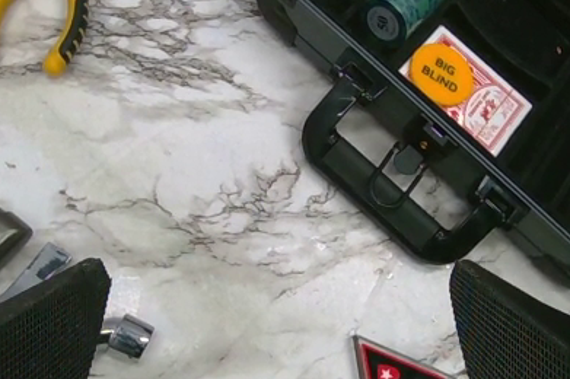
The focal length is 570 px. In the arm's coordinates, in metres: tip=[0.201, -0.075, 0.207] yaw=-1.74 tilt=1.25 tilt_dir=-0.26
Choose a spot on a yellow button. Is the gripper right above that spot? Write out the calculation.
Yellow button: pixel (439, 69)
Going straight down, the gripper lands at: (197, 349)
Offset right in the picture ~ 0.152 m
Offset up in the picture ~ 0.192 m
Picture right, in the arm's axes = (cos(yaw), sin(yaw)) = (cos(-1.74), sin(-1.74)) = (-0.168, -0.986)
Picture up, in the arm's axes = (-sin(yaw), cos(yaw)) = (0.986, -0.168)
Move = offset right * picture right + offset up * picture up = 0.152 * (-0.168, -0.986) + 0.192 * (0.986, -0.168) = (0.164, -0.182) m
Target = tip + move = (0.201, -0.075) + (0.164, -0.182) = (0.365, -0.257) m
Length of the move = sqrt(0.164**2 + (-0.182)**2) = 0.245 m
Lined up (within 0.02 m)? 0.245 >= 0.02, so no
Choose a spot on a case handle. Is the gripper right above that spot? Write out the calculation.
Case handle: pixel (333, 155)
Going straight down, the gripper lands at: (197, 349)
Offset right in the picture ~ 0.076 m
Offset up in the picture ~ 0.123 m
Picture right, in the arm's axes = (cos(yaw), sin(yaw)) = (cos(-1.74), sin(-1.74)) = (-0.168, -0.986)
Picture up, in the arm's axes = (-sin(yaw), cos(yaw)) = (0.986, -0.168)
Move = offset right * picture right + offset up * picture up = 0.076 * (-0.168, -0.986) + 0.123 * (0.986, -0.168) = (0.109, -0.096) m
Target = tip + move = (0.201, -0.075) + (0.109, -0.096) = (0.310, -0.171) m
Length of the move = sqrt(0.109**2 + (-0.096)**2) = 0.145 m
Lined up (within 0.02 m)? 0.145 >= 0.02, so no
